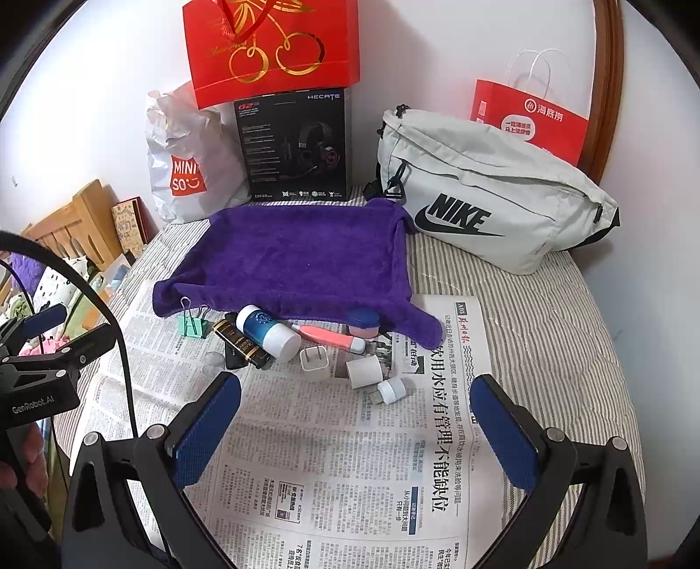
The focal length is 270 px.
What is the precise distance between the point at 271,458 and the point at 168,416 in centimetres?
13.2

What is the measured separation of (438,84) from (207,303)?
1.871 ft

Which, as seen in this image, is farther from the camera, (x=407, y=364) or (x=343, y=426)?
(x=407, y=364)

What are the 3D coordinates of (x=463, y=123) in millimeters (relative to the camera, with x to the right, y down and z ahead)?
(168, -271, 331)

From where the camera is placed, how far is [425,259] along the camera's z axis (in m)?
0.403

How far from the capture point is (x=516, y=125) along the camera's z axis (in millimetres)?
341

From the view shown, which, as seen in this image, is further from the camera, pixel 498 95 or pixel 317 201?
pixel 317 201

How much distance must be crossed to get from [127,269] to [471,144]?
3.149 ft

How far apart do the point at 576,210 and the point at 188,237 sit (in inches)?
27.01

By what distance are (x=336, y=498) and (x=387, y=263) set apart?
309 millimetres

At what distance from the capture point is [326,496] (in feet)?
0.625

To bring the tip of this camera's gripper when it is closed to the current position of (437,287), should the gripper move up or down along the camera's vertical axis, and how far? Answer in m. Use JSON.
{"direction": "up", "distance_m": 0.051}

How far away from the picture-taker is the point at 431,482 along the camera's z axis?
0.645 ft

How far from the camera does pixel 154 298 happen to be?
0.998 ft

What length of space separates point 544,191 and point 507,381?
263mm

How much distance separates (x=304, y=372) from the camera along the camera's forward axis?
0.281m

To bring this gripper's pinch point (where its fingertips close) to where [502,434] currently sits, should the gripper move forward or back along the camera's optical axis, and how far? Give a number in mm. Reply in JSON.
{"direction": "back", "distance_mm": 54}

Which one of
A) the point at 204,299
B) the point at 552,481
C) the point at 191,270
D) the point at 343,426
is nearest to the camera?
the point at 552,481

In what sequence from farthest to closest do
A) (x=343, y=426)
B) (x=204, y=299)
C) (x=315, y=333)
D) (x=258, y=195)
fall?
(x=258, y=195) > (x=204, y=299) > (x=315, y=333) > (x=343, y=426)

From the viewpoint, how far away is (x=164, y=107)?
0.262 m

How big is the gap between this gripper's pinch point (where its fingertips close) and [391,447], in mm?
136

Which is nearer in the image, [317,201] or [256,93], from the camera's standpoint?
[256,93]

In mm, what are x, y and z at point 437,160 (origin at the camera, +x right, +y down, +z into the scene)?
(126, -213, 365)

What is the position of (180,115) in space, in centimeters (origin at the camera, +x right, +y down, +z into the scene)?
(-29.9, -31.0, 30.4)

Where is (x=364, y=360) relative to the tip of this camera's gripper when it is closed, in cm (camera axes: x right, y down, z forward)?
(0.7, 2.5, 13.1)

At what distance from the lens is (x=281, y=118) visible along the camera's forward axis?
15.45 inches

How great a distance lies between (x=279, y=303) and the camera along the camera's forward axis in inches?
12.31
